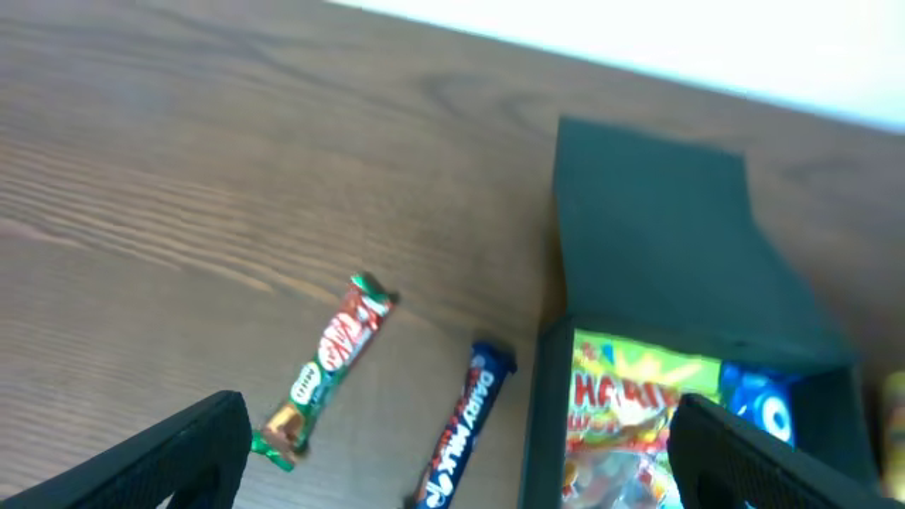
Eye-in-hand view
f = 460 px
<question>What is the depth gap between the gripper fingertips and the KitKat bar near <280, 437>, along the approach direction only?
A. 15 centimetres
B. 25 centimetres</question>
<answer>A</answer>
<question>For the next grasp on the KitKat bar near <280, 437>, shift left or shift right?
A. right
B. left</question>
<answer>B</answer>
<question>Gripper vs the KitKat bar near <280, 437> in the camera picture: move up or move down to point straight at it?
A. up
B. down</question>
<answer>B</answer>
